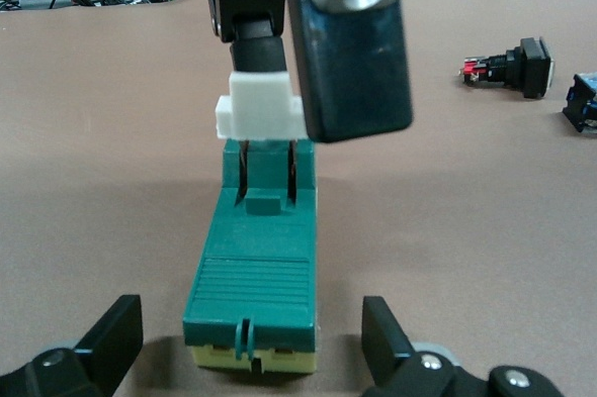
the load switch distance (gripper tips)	3.7 cm
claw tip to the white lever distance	8.9 cm
